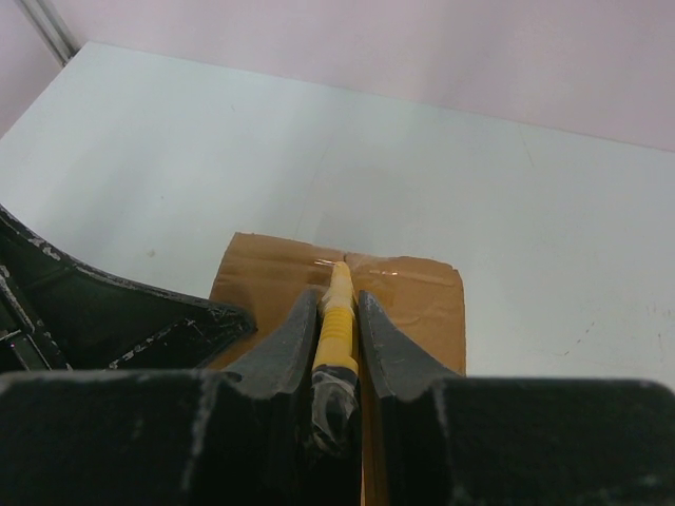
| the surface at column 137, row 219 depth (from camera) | 488 mm. |
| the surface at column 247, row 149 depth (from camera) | 537 mm. |
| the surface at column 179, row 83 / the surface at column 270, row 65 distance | 136 mm. |
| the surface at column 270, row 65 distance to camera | 592 mm. |
